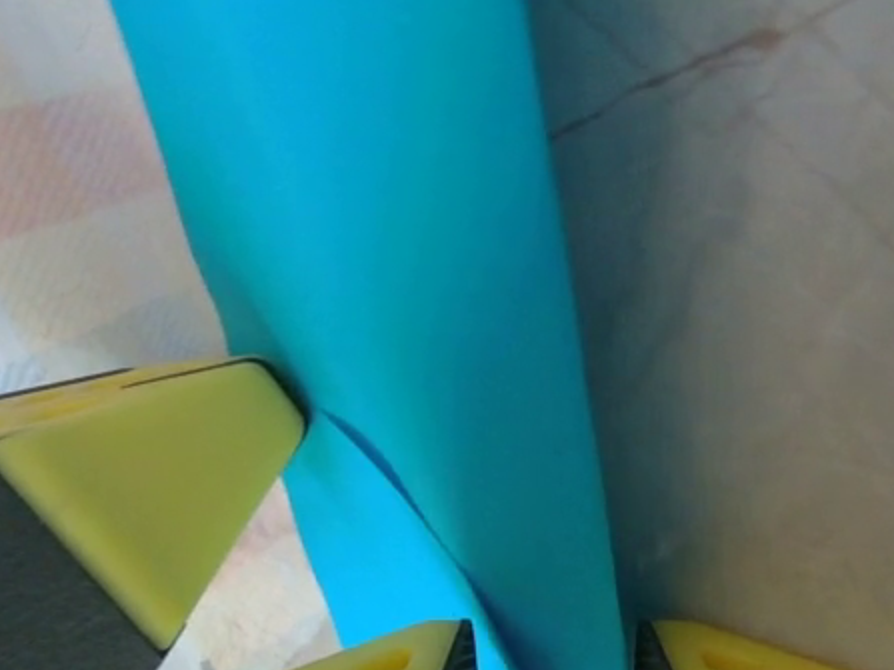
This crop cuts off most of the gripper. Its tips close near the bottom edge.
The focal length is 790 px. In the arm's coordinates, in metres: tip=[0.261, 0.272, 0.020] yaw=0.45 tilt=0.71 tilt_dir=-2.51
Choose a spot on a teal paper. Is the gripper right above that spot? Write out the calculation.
Teal paper: at (327, 41)
Spot straight below the gripper: (589, 623)
Offset right in the picture ≈ -0.035 m
Offset up in the picture ≈ 0.063 m
Picture right, in the arm's axes = (cos(yaw), sin(yaw)) = (cos(0.45), sin(0.45)) = (0.900, 0.435)
Picture up, in the arm's axes = (-sin(yaw), cos(yaw)) = (-0.435, 0.900)
Move = offset right · picture right + offset up · picture up = -0.035 · (0.900, 0.435) + 0.063 · (-0.435, 0.900) = (-0.059, 0.041) m
Target = tip + move = (0.261, 0.272) + (-0.059, 0.041) = (0.202, 0.313) m
Length of the move = √((-0.059)² + 0.041²) = 0.072 m
Lined up (within 0.02 m)? 0.072 ≥ 0.02, so no
